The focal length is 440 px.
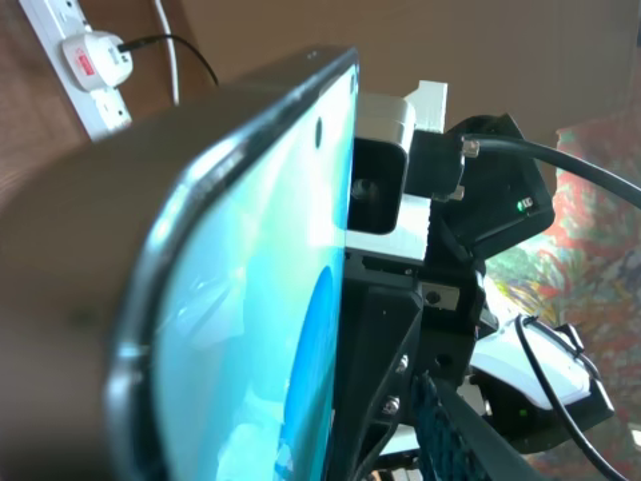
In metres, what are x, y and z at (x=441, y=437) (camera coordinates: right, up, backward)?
(0.022, -0.036, -0.077)

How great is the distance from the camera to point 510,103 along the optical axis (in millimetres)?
841

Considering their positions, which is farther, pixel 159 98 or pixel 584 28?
pixel 584 28

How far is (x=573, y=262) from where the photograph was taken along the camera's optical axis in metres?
2.623

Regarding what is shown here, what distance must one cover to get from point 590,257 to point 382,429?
2.970 metres

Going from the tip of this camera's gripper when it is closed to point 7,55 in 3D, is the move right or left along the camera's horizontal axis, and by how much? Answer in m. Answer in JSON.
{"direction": "left", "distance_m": 0.271}

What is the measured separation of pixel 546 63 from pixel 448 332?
82.3 centimetres

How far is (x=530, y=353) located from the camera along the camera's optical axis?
337mm

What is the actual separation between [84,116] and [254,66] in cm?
42.2

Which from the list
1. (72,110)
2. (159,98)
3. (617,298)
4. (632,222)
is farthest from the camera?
(617,298)

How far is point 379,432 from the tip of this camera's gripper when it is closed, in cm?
6.8

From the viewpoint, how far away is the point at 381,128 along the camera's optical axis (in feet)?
0.406

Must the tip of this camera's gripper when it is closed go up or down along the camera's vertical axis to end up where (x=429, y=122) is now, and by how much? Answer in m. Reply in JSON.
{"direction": "up", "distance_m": 0.070}

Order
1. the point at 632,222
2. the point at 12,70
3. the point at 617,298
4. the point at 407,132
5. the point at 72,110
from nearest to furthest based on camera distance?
the point at 407,132, the point at 12,70, the point at 72,110, the point at 632,222, the point at 617,298

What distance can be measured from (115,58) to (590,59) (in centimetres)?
82.6

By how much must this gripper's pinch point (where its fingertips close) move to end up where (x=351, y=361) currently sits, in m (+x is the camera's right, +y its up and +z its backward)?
(0.005, -0.003, -0.037)

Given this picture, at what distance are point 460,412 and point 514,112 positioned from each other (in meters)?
0.906

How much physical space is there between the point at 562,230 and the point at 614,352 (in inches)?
43.28

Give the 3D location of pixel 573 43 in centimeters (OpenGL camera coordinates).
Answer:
(48.0, 37.3, -78.5)

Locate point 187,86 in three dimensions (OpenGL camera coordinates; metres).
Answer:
(-0.220, 0.257, -0.736)

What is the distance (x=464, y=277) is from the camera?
170 mm

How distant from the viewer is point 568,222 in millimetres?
2515

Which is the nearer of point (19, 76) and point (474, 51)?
point (19, 76)

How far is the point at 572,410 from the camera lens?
381 mm

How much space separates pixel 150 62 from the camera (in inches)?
24.78

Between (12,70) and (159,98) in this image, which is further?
(159,98)

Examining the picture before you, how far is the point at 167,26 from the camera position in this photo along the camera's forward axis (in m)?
0.699
